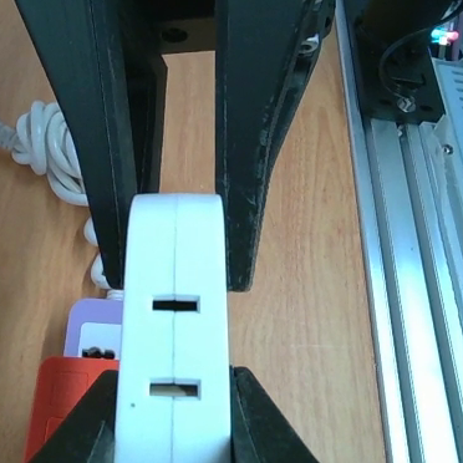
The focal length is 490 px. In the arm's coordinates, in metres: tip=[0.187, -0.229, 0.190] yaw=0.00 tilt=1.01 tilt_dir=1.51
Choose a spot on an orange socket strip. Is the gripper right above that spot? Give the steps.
Orange socket strip: pixel (66, 378)
Going straight down, the gripper lands at: (174, 395)
Error right in the picture ≈ -0.032 m
Error up in the picture ≈ 0.025 m
Picture right, in the arm's axes = (cos(yaw), sin(yaw)) = (cos(0.00), sin(0.00)) = (1.000, 0.000)
Picture up, in the arm's axes = (-sin(yaw), cos(yaw)) = (0.000, 1.000)
Move = error right × picture right + error up × picture up = -0.032 × (1.000, 0.000) + 0.025 × (0.000, 1.000) = (-0.032, 0.025) m
Goal = tip + move = (0.187, -0.229) + (-0.032, 0.025) = (0.155, -0.204) m
Distance to move = √((-0.032)² + 0.025²) = 0.041 m
Lined up (within 0.02 m)? 0.041 ≥ 0.02, so no
